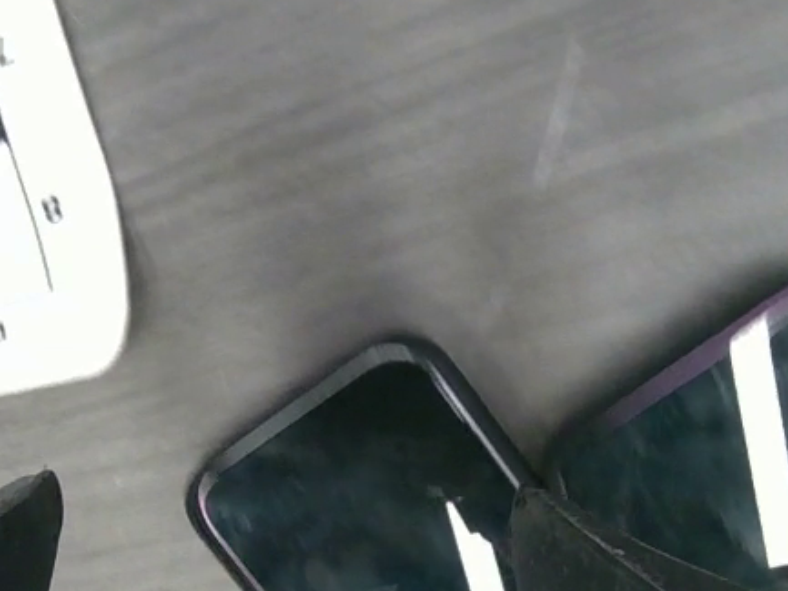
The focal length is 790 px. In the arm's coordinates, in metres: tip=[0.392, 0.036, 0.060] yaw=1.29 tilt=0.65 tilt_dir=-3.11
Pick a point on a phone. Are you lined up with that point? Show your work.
Phone: pixel (352, 500)
Spot straight below the gripper: (320, 441)
Error right in the image: about 0.007 m
Error up in the image: about -0.015 m
Image right, in the arm's axes = (cos(yaw), sin(yaw)) = (cos(1.29), sin(1.29)) = (0.277, 0.961)
Image up, in the arm's axes = (-sin(yaw), cos(yaw)) = (-0.961, 0.277)
Move = error right * image right + error up * image up = 0.007 * (0.277, 0.961) + (-0.015) * (-0.961, 0.277) = (0.016, 0.003) m
Target = tip + move = (0.392, 0.036) + (0.016, 0.003) = (0.408, 0.039) m
Length of the move = sqrt(0.016^2 + 0.003^2) = 0.016 m
Lined up (within 0.02 m)? 0.016 < 0.02, so yes
